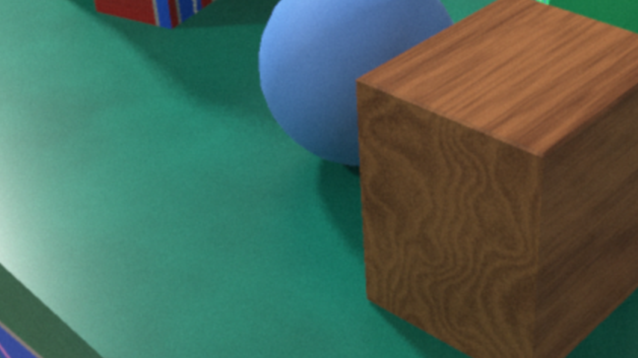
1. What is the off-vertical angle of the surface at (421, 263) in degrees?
0
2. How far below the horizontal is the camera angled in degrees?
34
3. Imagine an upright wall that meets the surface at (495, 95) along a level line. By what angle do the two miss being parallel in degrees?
90
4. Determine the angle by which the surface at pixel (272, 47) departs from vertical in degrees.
26
